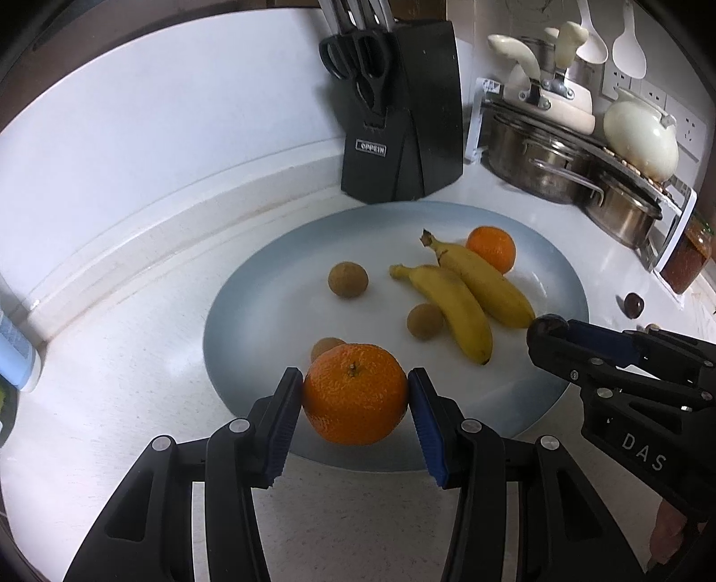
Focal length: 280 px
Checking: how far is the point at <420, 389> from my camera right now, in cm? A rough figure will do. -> 9 cm
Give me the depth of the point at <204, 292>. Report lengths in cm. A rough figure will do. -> 22 cm
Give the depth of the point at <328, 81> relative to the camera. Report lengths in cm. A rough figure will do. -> 25 cm
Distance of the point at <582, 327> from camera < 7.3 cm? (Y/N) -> N
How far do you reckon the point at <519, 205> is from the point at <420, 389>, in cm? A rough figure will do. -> 36 cm
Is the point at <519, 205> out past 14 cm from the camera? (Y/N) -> Y
